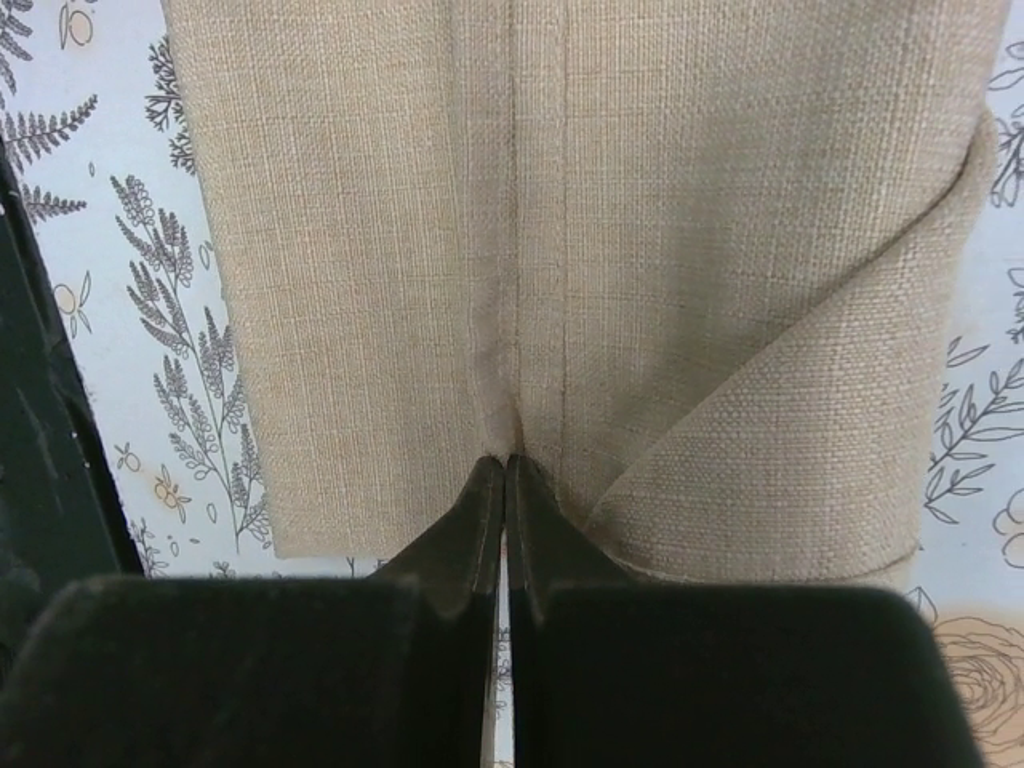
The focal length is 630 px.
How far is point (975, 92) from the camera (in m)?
0.097
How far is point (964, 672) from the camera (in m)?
0.139
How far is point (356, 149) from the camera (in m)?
0.135
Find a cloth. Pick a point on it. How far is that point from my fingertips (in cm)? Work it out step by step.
Where the fingertips would meet: pixel (506, 472), depth: about 14.9 cm
Cloth: pixel (631, 244), depth: about 12.6 cm
Forward = object depth - fingertip depth = 12.6 - 14.9 = -2.3 cm
Right of the fingertips: about 2.5 cm
Down from the fingertips: about -4.9 cm
Distance = sqrt(forward^2 + right^2 + down^2) = sqrt((-2.3)^2 + 2.5^2 + (-4.9)^2) = 6.0 cm
